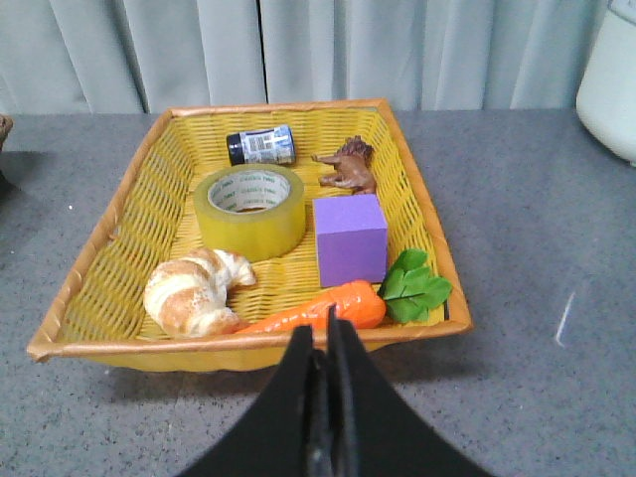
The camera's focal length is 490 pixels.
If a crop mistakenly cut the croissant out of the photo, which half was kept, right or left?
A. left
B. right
B
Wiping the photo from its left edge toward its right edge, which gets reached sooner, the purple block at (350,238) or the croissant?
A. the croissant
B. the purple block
A
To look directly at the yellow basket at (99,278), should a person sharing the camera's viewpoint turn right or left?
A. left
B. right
A
